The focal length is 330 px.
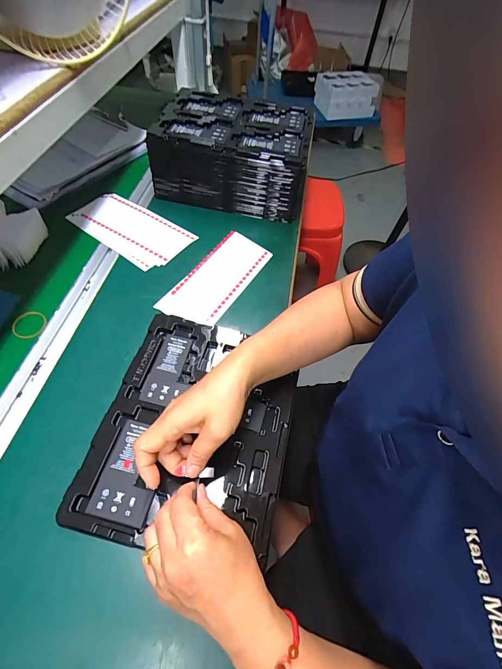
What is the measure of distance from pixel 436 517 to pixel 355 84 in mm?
2483

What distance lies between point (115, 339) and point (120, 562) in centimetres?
26.5

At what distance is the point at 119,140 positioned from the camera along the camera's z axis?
0.70 metres

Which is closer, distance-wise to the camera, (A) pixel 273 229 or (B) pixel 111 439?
(B) pixel 111 439

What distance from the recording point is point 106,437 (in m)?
0.38

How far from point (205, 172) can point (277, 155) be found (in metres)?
0.13

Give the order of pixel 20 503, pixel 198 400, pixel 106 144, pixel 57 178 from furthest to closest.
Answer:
pixel 106 144, pixel 57 178, pixel 20 503, pixel 198 400

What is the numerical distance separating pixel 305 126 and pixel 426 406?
1.923 ft

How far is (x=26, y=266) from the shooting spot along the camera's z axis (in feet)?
1.74

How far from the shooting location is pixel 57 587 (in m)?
0.31

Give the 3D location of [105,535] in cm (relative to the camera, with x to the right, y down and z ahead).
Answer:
(-14.9, 20.5, 33.2)

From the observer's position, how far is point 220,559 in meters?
0.26

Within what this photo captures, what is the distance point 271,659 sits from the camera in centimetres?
24.0

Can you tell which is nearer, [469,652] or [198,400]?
[469,652]

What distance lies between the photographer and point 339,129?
6.715ft

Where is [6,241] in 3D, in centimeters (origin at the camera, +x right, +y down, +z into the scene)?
(-38.0, -14.4, 50.6)

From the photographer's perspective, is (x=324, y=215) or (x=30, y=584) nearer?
(x=30, y=584)

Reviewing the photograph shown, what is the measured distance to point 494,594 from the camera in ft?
0.59

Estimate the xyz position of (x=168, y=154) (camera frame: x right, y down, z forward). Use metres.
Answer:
(-0.141, -0.309, 0.559)

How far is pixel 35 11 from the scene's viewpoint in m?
0.42

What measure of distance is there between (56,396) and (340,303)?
380 mm

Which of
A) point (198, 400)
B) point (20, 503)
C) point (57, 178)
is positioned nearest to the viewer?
point (198, 400)

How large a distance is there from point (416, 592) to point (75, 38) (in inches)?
26.97
